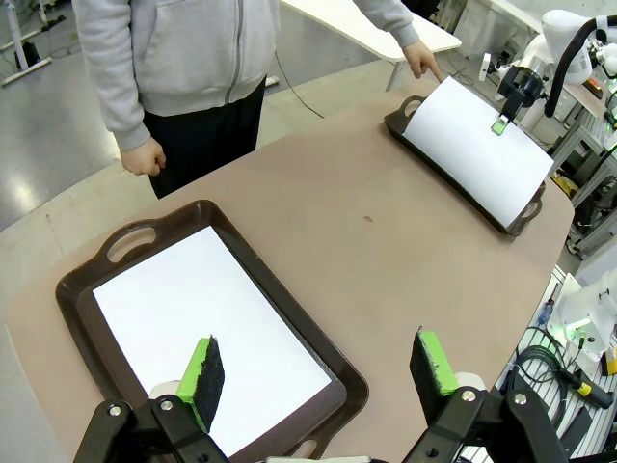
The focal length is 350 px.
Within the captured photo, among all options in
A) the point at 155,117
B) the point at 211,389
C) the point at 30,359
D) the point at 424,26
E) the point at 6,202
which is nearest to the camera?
the point at 211,389

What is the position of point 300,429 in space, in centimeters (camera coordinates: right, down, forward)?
(-0.8, 24.9, 39.9)

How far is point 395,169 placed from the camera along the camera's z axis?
688 millimetres

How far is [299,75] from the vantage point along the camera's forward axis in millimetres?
2409

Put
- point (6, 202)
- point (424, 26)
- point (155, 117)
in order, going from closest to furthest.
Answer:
point (155, 117) → point (424, 26) → point (6, 202)

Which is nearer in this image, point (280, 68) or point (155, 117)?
point (155, 117)

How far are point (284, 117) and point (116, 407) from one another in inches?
86.40

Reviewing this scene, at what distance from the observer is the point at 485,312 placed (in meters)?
0.546

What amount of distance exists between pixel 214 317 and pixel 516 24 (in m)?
3.700

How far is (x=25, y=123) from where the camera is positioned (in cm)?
173.3

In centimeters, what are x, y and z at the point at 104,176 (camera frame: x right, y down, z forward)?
(-106.9, -31.7, 161.2)

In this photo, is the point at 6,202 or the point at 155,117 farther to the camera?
the point at 6,202

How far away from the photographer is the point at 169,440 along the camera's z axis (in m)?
0.080

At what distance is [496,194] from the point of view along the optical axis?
0.638 metres

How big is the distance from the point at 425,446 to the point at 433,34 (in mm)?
1555

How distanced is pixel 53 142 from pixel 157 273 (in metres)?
1.907

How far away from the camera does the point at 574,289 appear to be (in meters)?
0.750

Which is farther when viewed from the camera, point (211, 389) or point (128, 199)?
point (128, 199)

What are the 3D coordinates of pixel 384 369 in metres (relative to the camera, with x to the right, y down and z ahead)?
(0.112, 0.193, 0.466)

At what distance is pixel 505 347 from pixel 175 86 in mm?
748

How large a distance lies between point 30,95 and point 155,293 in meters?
2.627

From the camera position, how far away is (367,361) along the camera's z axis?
0.470 meters

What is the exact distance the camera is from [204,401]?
10.8cm
